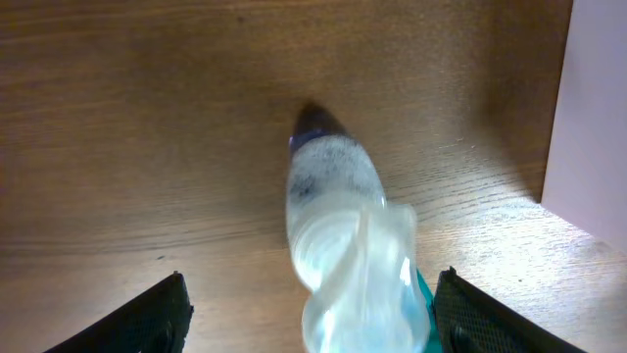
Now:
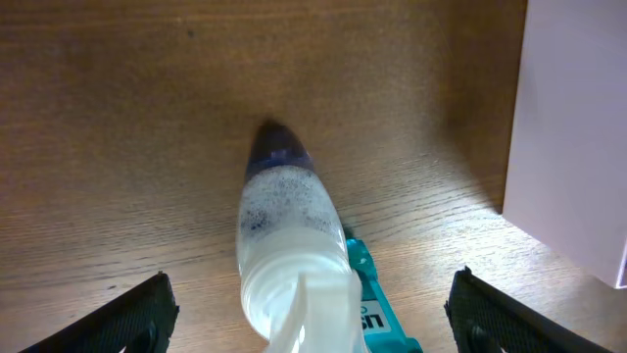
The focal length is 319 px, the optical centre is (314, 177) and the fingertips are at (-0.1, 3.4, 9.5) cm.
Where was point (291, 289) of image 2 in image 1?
[340, 241]
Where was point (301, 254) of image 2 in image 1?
[347, 212]
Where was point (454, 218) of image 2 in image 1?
[489, 205]
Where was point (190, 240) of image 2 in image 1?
[233, 216]
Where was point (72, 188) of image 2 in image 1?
[130, 164]
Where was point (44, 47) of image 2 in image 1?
[113, 34]
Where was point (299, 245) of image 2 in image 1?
[345, 206]
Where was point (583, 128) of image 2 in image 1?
out of view
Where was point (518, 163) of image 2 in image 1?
[560, 145]
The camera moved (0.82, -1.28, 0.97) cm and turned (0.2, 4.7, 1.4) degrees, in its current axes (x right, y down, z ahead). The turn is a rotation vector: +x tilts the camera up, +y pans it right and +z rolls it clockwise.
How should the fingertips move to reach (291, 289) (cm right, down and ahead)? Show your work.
Match in image 1: (340, 241)
Lens distortion: small
Without the rotation = (340, 241) rotated by (-0.2, -4.7, -1.4) degrees = (315, 242)
Shift in y = 242 - 289 = -47 px
Pixels from centre = 242 - 177 = 65 px
Depth = (focal length * move down - pixels from centre * move ahead) / shift = (319 * (-1.28) - 65 * 0.97) / (-47) = (-408.32 - 63.05) / (-47) = -471.37 / (-47) = 10.0 cm
Right of the camera = (x - centre x) * depth / focal length = (291 - 314) * 10.0 / 319 = -0.7 cm
Down from the camera = (y - centre y) * depth / focal length = (289 - 177) * 10.0 / 319 = 3.5 cm
From the fingertips = (right, down, depth) - fingertips = (-0.7, 3.5, 10.0) - (-0.1, 3.4, 9.5) = (-0.6, 0.1, 0.5) cm
Between the fingers? yes
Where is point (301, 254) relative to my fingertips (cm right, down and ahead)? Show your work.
Match in image 1: (347, 212)
Lens distortion: small
Without the rotation = (347, 212) rotated by (-0.2, -4.7, -1.4) degrees = (322, 212)
Shift in y = 212 - 254 = -42 px
Pixels from centre = 212 - 177 = 35 px
Depth = (focal length * move down - pixels from centre * move ahead) / shift = (319 * (-1.28) - 35 * 0.97) / (-42) = (-408.32 - 33.95) / (-42) = -442.27 / (-42) = 10.5 cm
Right of the camera = (x - centre x) * depth / focal length = (301 - 314) * 10.5 / 319 = -0.4 cm
Down from the camera = (y - centre y) * depth / focal length = (254 - 177) * 10.5 / 319 = 2.5 cm
From the fingertips = (right, down, depth) - fingertips = (-0.4, 2.5, 10.5) - (-0.1, 3.4, 9.5) = (-0.3, -0.9, 1.0) cm
Between the fingers? maybe
